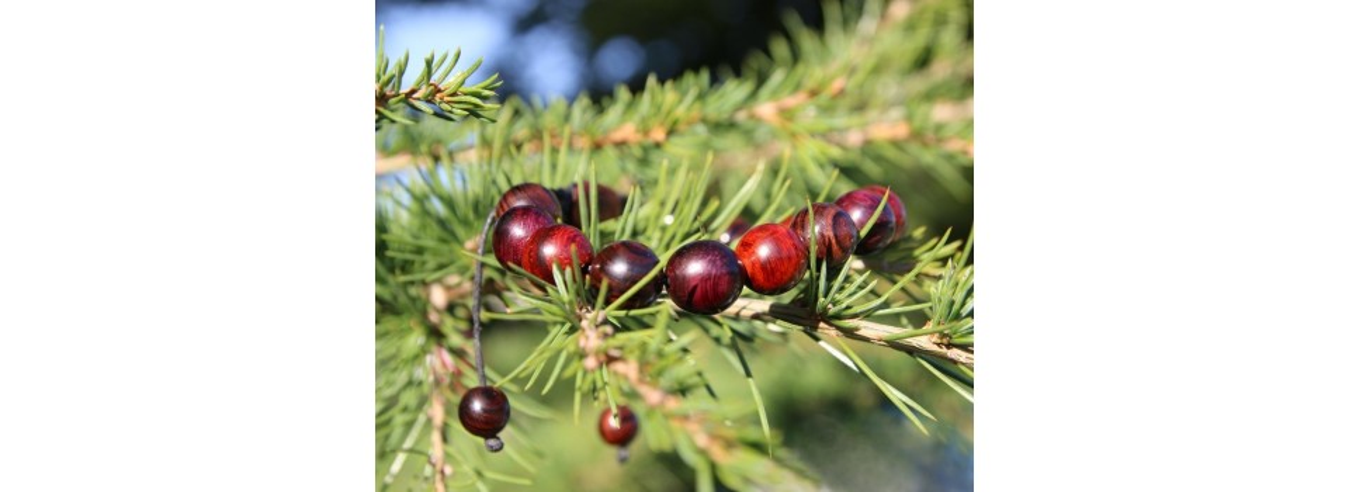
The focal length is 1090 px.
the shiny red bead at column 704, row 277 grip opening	15 mm
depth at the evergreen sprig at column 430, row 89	250 mm
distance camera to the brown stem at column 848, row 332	227 mm
